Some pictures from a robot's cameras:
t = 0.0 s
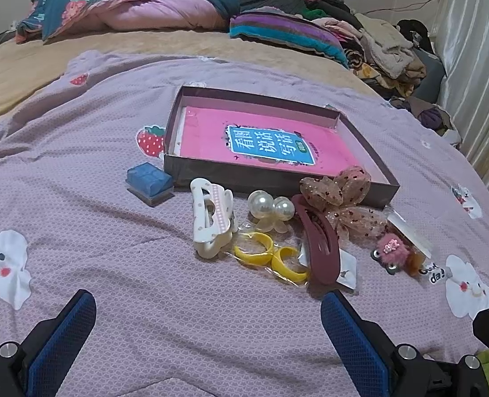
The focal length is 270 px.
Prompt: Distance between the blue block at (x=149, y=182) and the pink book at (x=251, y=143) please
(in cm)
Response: 17.5

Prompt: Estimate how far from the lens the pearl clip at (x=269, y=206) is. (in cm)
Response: 25.5

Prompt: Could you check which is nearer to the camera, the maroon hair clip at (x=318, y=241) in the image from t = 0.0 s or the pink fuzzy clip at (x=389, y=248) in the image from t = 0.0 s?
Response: maroon hair clip

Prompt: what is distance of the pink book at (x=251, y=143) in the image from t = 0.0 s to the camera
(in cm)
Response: 38.5

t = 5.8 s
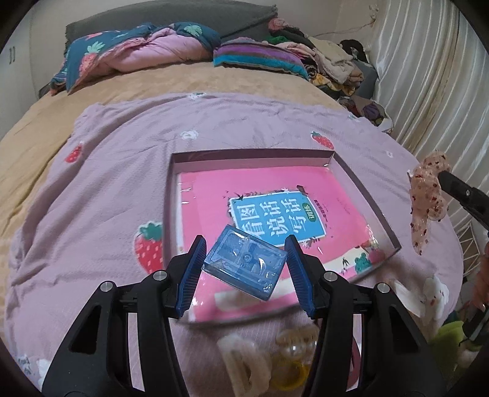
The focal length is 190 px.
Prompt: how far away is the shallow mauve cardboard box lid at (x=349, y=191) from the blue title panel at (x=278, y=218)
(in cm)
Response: 16.3

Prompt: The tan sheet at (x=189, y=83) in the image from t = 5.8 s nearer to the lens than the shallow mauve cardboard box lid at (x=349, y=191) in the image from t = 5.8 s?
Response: No

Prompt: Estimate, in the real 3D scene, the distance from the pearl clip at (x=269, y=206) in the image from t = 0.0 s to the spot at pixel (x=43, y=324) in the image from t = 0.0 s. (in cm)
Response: 21.2

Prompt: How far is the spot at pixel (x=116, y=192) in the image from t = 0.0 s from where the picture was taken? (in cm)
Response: 26.3

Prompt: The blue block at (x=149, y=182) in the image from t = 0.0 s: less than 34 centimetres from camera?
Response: Yes

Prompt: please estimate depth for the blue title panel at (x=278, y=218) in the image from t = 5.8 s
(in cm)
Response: 24.9

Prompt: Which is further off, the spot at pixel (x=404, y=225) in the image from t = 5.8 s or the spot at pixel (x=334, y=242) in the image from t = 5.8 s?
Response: spot at pixel (x=404, y=225) in the image from t = 5.8 s

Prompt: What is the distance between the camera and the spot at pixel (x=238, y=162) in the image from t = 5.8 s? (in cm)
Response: 30.1

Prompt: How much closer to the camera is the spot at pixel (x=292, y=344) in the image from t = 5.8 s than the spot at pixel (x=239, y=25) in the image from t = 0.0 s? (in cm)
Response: 98.1

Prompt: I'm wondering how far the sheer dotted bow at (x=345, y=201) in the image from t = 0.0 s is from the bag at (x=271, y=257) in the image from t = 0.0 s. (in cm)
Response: 11.3

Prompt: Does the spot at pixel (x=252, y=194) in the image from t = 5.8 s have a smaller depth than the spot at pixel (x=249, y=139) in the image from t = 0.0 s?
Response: Yes

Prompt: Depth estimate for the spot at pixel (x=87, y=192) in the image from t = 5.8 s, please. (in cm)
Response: 20.8

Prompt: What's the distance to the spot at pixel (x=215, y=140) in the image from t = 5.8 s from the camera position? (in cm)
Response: 34.1

